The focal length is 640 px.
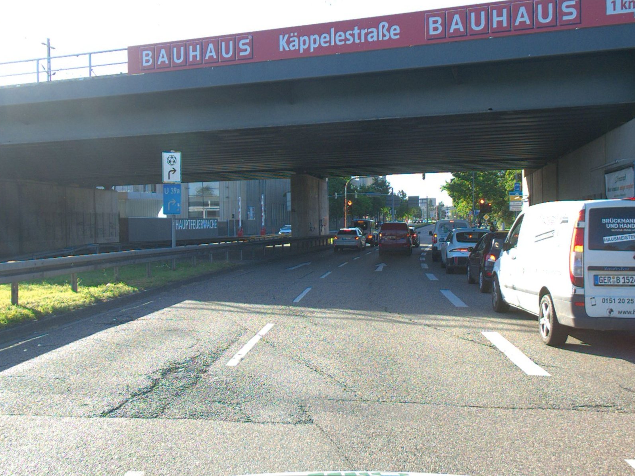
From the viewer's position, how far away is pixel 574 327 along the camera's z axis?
897cm

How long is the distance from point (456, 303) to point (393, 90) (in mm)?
12058

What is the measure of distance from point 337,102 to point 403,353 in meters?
16.8

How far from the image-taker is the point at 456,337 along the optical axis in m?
8.51

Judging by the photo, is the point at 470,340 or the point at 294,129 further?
the point at 294,129

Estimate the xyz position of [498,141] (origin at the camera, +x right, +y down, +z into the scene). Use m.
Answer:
(8.58, -4.38, 30.23)

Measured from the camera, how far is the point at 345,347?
7.81 metres

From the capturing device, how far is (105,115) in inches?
1040

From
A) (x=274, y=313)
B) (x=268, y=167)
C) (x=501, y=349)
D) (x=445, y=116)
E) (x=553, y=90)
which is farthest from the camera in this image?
(x=268, y=167)

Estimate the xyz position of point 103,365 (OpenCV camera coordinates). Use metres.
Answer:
(-2.23, 1.27, 6.71)

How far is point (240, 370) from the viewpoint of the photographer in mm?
6599

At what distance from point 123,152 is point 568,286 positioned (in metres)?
28.8

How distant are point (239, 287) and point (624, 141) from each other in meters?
14.1

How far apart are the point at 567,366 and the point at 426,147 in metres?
26.3

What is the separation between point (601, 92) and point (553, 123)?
17.8 ft

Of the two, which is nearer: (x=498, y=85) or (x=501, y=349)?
(x=501, y=349)

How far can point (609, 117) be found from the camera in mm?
23664

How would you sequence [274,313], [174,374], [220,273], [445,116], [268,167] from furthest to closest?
[268,167]
[445,116]
[220,273]
[274,313]
[174,374]

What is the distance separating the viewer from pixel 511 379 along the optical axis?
6320 mm

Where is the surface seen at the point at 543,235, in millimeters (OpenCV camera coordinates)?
(3235, -36, 9122)

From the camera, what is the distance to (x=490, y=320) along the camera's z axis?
9979 mm

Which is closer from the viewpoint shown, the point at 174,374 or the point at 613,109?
the point at 174,374

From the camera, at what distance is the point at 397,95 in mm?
22395
